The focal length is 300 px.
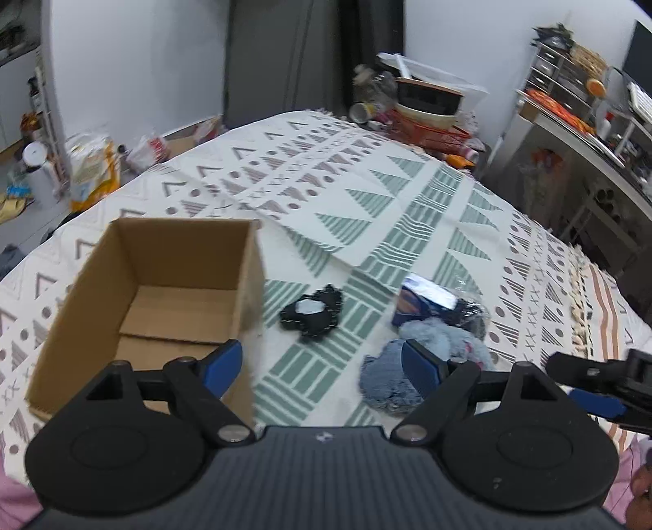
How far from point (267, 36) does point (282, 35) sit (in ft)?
0.300

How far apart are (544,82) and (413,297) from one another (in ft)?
2.699

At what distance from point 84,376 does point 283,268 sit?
243 millimetres

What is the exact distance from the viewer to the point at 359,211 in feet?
1.445

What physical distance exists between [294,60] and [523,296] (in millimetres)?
1294

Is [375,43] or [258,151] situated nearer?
[258,151]

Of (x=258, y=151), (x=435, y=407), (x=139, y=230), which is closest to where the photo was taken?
(x=435, y=407)

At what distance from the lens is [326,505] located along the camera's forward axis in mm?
40

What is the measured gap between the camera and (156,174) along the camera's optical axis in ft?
1.425

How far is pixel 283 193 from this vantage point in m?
0.450

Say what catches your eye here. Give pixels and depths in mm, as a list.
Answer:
- brown cardboard box (135, 261): 281 mm

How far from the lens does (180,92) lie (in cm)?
118.1

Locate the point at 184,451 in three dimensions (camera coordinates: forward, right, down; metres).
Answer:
(0.050, -0.029, 0.037)

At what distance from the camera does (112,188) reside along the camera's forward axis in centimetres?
97.7

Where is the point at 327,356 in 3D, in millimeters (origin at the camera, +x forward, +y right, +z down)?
(279, 5, 80)

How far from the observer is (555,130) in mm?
420

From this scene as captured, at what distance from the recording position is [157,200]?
395mm

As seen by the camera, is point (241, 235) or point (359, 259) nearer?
point (241, 235)
